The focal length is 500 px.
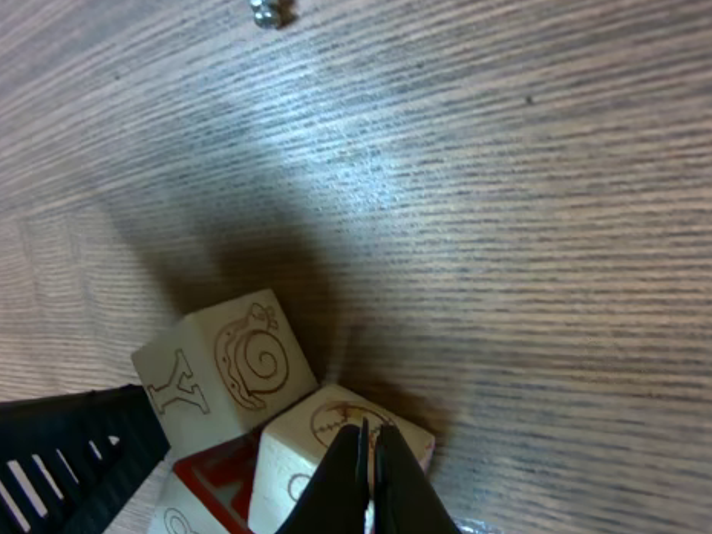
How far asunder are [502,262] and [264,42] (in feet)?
0.265

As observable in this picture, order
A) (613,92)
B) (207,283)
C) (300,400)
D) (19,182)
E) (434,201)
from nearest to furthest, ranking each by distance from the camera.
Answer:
(613,92) → (434,201) → (300,400) → (207,283) → (19,182)

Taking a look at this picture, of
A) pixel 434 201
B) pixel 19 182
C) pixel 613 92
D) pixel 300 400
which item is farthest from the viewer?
pixel 19 182

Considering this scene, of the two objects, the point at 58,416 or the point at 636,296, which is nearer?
the point at 636,296

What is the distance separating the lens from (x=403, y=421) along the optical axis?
0.393 feet

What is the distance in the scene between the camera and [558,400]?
0.337 ft

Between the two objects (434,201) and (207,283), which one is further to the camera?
(207,283)

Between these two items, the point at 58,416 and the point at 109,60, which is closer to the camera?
the point at 58,416

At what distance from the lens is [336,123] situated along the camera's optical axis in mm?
119

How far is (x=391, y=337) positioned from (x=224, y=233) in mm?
59

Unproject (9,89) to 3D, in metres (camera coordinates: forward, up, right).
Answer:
(0.193, 0.068, -0.133)

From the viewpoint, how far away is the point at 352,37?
0.112 meters

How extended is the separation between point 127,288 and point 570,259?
0.146 metres

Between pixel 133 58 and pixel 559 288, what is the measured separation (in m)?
0.139

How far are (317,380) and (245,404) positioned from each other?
2.6cm

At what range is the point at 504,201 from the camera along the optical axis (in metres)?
0.101

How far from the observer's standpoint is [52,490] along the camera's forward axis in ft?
0.391

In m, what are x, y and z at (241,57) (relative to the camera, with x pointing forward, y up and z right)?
(0.130, 0.055, -0.030)

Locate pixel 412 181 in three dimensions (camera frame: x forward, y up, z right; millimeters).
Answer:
(111, 19, 13)

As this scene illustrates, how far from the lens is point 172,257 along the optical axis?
16.0 centimetres

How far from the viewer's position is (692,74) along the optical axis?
0.265ft

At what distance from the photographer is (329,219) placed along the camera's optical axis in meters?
0.125

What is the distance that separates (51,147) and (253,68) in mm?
103
